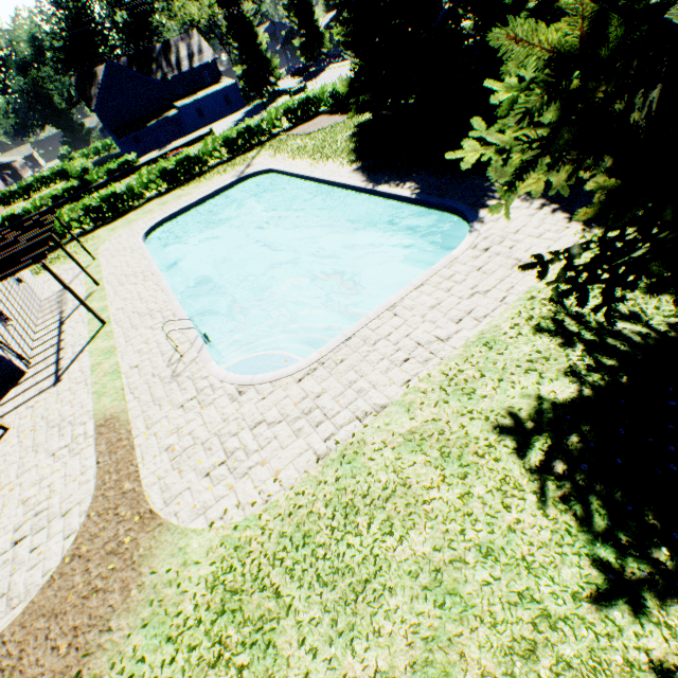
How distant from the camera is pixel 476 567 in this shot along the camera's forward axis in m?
4.80

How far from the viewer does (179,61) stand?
53938 mm

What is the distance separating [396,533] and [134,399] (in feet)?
27.2

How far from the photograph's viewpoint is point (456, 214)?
12281 millimetres

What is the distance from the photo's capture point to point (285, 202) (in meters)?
25.0

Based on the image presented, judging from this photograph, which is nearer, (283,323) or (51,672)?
(51,672)

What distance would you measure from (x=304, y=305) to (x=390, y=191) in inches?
244

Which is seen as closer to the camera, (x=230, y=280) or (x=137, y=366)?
(x=137, y=366)

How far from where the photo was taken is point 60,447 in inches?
368

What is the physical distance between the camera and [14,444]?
1008 centimetres

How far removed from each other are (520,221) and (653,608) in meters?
9.38

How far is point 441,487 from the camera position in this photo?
5.68m

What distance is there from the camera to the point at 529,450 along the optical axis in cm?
567

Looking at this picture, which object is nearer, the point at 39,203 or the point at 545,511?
the point at 545,511

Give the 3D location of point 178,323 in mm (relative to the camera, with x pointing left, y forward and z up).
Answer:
(5777, 12203, 553)

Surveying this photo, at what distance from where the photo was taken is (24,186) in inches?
2279

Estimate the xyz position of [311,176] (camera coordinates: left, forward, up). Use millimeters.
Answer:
(1546, 19406, 9309)

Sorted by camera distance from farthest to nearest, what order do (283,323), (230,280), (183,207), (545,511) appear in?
(183,207) → (230,280) → (283,323) → (545,511)

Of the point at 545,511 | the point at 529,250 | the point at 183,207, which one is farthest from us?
the point at 183,207

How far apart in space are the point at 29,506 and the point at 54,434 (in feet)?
7.34

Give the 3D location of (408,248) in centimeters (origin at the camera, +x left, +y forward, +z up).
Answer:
(-311, 1517, 405)

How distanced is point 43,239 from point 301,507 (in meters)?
16.0

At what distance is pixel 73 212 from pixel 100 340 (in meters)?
19.5
